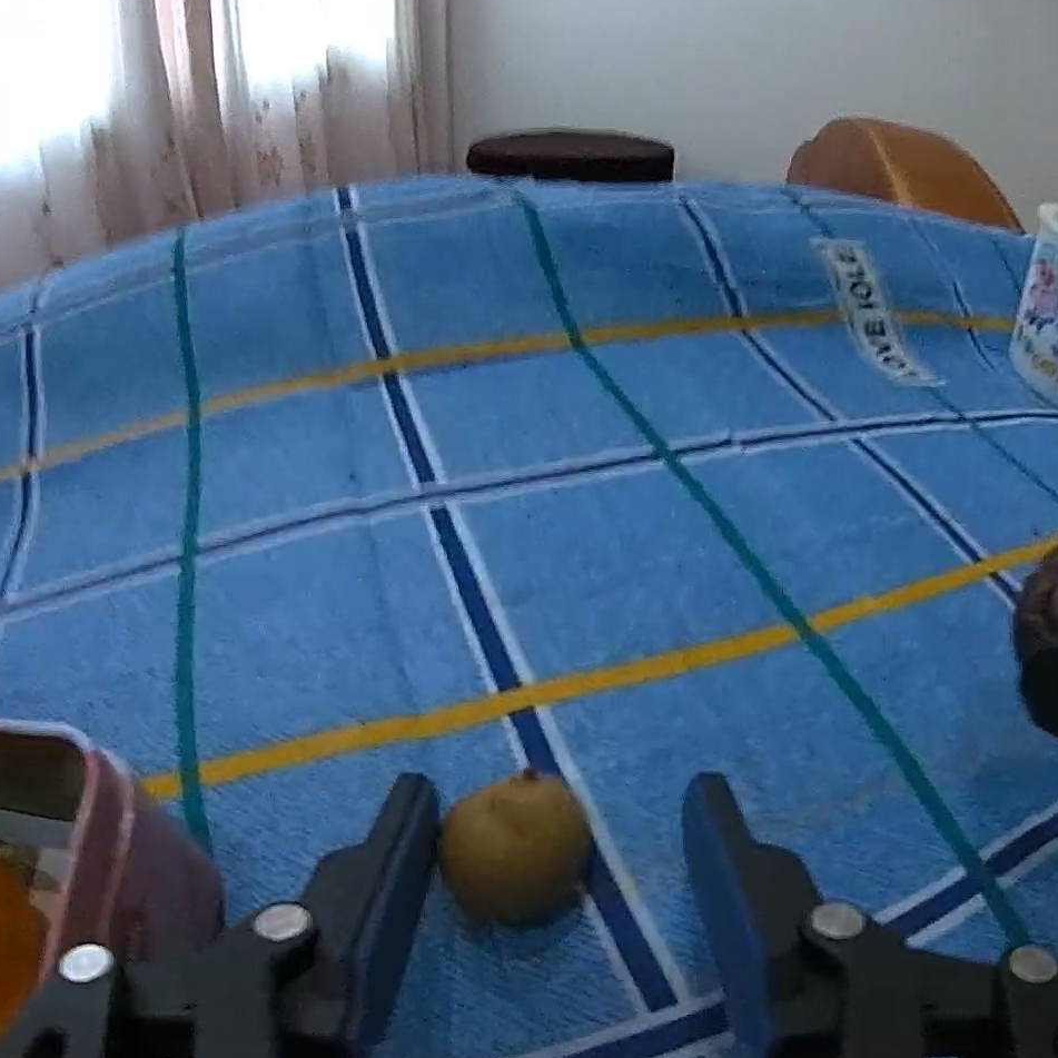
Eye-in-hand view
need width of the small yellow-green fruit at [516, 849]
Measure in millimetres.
about 28 mm

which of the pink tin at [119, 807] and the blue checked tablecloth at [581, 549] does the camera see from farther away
the blue checked tablecloth

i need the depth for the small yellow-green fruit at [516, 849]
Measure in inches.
about 4.2 in

